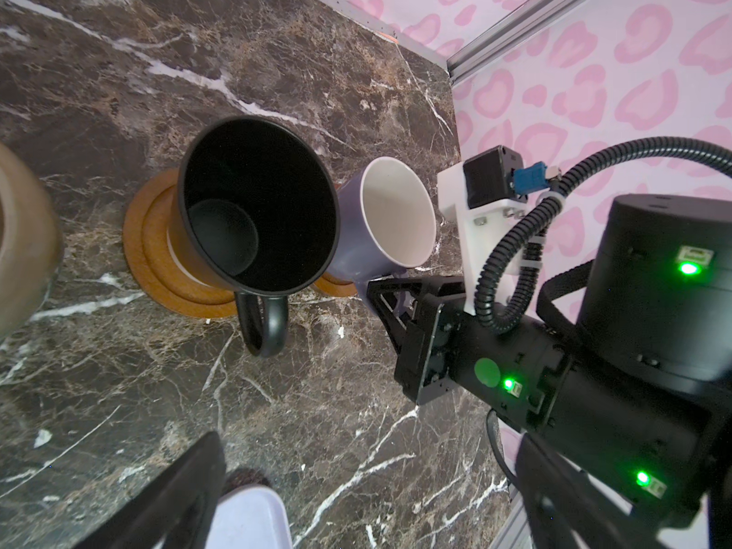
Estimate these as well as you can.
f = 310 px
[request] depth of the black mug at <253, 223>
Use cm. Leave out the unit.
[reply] 25.2
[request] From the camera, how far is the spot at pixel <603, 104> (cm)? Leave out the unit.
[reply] 42.9
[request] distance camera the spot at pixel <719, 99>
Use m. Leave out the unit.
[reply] 0.352
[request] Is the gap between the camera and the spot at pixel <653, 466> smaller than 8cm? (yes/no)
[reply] no
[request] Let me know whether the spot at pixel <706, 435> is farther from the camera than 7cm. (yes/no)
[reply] yes
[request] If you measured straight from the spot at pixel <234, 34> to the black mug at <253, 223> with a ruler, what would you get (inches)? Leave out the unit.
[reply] 6.5
